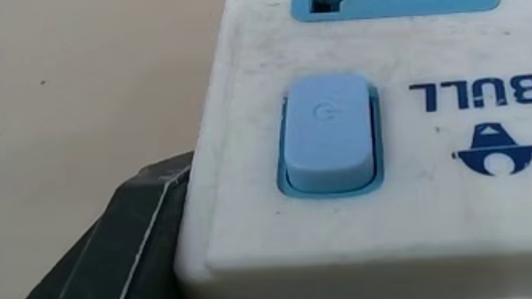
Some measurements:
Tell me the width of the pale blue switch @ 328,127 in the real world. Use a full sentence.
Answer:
In reality, the pale blue switch @ 328,127 is 0.4 inches wide.
